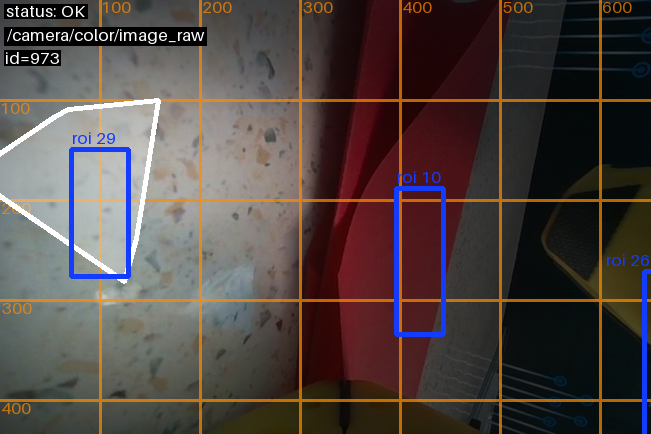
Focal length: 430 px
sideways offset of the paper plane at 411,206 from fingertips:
Right 2 cm.
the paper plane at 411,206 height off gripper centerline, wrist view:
Up 3 cm.
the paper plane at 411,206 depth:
12 cm.
